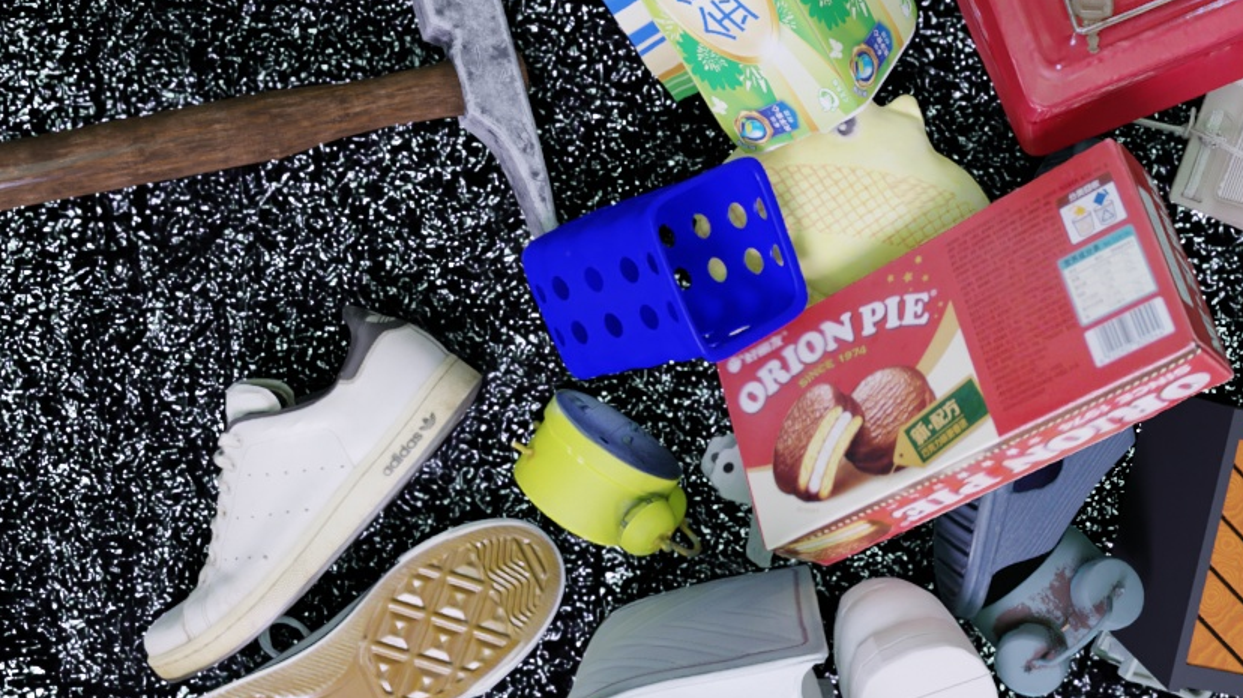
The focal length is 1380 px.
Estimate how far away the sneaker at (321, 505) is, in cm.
74.8
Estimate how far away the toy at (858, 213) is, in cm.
74.5
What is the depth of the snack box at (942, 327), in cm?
67.7
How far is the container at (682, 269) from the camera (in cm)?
70.8
